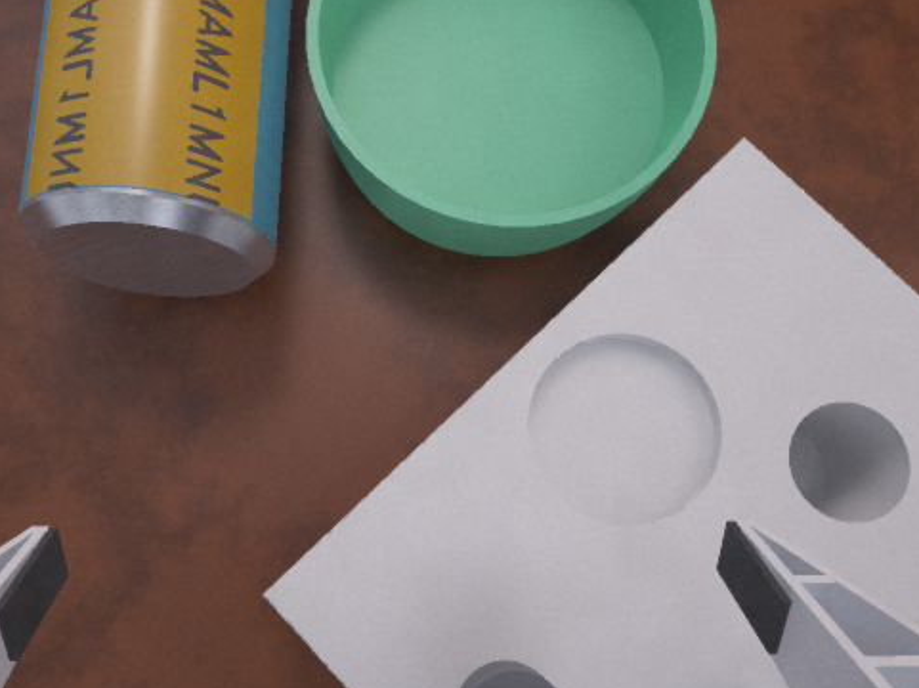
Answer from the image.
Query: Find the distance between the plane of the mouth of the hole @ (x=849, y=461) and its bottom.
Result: ~2.9 centimetres
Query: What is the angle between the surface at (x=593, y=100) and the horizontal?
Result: ~0 deg
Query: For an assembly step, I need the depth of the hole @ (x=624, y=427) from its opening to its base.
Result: ~0.4 centimetres
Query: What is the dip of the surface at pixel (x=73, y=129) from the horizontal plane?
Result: ~19 deg
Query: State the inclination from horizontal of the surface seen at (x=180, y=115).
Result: ~26 deg
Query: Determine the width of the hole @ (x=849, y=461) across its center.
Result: ~2.4 centimetres
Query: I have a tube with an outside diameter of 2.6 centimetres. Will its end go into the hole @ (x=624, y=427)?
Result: Yes
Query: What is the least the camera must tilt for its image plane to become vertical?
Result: ~74 deg
